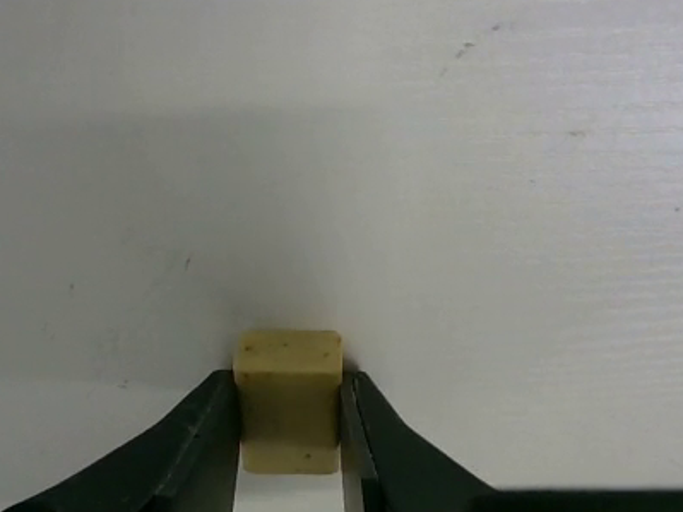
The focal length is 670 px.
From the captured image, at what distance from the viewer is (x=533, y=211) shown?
126 mm

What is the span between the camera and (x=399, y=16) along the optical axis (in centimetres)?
10.8

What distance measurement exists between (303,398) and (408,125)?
55 mm

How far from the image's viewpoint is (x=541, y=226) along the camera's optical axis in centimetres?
12.7

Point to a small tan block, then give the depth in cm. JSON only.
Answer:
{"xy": [290, 358], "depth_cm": 13.0}

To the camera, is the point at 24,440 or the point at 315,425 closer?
the point at 315,425

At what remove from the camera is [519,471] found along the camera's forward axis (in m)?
0.17

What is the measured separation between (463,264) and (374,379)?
35mm

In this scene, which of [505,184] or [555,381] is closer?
[505,184]

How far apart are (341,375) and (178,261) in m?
0.04

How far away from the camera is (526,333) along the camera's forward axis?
141 mm

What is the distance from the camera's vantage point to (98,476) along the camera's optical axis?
0.276ft

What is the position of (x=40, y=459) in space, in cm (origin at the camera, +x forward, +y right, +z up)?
(17.1, -8.1, -5.4)

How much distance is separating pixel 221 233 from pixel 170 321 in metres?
0.03

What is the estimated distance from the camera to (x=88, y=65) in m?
0.11

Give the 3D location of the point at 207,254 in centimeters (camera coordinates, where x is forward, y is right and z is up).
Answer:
(13.4, -2.7, 0.0)

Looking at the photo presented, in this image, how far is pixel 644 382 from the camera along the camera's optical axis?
0.15m

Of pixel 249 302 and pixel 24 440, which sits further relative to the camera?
pixel 24 440
